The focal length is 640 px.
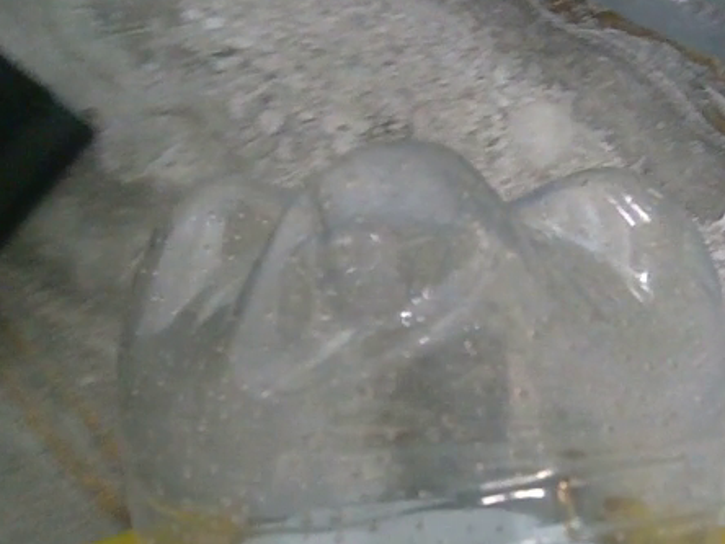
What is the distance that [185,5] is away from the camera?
0.111 m

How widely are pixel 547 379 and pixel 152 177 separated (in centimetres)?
7.5

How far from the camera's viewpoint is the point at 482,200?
11.1 cm

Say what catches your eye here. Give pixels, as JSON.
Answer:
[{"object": "clear bottle", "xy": [422, 399]}]

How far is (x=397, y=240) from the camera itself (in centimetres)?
10.8

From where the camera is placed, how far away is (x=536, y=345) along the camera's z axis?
109mm

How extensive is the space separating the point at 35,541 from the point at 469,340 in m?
0.075

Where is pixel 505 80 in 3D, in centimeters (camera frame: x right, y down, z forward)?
(2.6, -3.4, 11.4)

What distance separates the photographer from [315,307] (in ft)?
0.347

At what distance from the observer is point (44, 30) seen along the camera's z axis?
4.27 inches

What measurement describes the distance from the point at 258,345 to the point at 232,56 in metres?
0.049

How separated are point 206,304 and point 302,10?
0.053 meters

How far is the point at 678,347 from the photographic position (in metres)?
0.112

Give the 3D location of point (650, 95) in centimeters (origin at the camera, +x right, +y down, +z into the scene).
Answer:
(5.4, -3.3, 11.7)

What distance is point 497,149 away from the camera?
113 mm
